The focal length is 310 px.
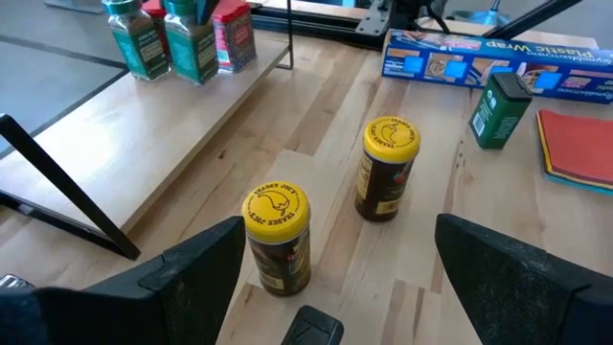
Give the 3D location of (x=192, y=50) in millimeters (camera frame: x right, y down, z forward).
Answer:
(-143, -154, 380)

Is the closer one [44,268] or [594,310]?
[594,310]

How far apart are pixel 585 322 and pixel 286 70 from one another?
56.0 cm

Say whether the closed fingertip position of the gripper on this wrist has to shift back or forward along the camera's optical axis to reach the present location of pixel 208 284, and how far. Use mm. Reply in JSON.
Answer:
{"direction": "back", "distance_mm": 31}

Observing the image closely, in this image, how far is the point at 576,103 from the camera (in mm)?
488

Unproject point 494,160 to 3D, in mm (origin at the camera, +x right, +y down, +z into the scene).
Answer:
(241, -20, 399)

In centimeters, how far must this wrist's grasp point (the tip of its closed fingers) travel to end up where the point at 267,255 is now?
13.1

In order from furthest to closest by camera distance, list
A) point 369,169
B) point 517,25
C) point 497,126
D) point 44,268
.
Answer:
point 517,25, point 497,126, point 44,268, point 369,169

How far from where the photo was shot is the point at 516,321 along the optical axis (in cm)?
6.9

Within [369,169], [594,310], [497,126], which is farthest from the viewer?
[497,126]

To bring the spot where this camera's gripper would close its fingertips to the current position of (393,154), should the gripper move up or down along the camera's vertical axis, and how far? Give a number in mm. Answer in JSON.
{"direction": "up", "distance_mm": 37}

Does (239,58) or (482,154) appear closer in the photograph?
(482,154)

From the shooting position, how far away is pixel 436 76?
0.517 metres

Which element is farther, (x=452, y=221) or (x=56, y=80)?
(x=56, y=80)

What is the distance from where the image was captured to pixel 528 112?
471 mm

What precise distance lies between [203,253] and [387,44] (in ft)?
1.669

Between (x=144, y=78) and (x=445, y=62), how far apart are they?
0.463m

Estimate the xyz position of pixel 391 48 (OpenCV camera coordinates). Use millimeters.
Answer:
(135, -207, 503)

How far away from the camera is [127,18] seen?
0.386 metres

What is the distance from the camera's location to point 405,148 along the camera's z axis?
10.27 inches

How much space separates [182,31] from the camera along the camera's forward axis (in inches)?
14.33

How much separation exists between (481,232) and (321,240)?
0.809ft

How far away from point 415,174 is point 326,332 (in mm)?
249

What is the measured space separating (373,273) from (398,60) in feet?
1.205

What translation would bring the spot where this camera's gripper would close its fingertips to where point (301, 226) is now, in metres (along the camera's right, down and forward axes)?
(-0.015, 0.016, 0.105)

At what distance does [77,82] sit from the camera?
7.418ft

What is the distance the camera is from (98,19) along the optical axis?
303.7cm
